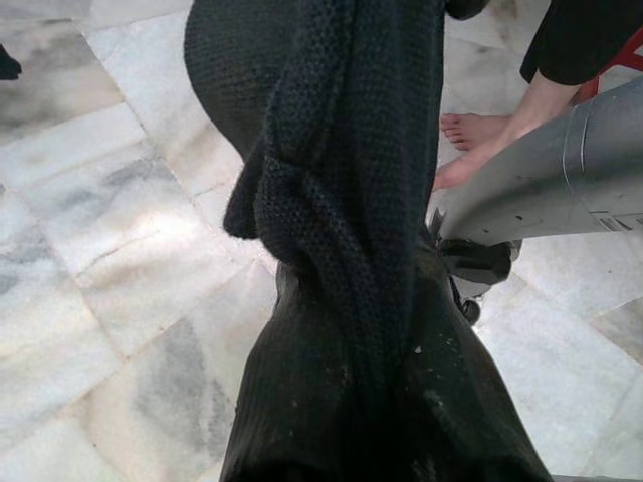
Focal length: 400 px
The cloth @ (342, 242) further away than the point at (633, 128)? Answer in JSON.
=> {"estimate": false}
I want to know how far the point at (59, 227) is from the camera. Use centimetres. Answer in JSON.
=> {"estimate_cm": 77.8}
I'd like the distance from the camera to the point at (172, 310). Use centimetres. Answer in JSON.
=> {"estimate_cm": 74.0}
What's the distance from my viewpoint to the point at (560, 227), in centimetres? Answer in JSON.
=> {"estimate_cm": 32.6}
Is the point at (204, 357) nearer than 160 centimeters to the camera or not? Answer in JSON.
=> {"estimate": true}
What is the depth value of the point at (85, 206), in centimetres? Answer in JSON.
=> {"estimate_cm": 79.2}
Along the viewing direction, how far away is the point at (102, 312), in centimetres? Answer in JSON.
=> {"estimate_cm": 73.4}
